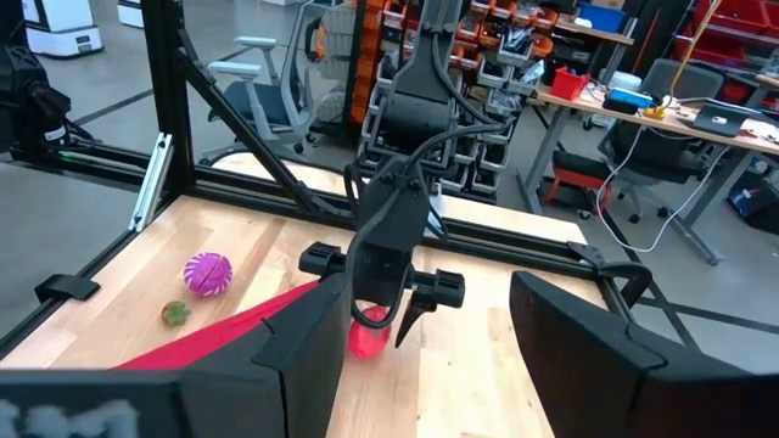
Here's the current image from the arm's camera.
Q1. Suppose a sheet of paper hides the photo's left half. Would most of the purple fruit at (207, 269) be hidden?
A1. Yes

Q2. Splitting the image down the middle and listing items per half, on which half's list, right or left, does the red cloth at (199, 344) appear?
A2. Left

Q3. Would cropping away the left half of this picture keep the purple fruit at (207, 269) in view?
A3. No

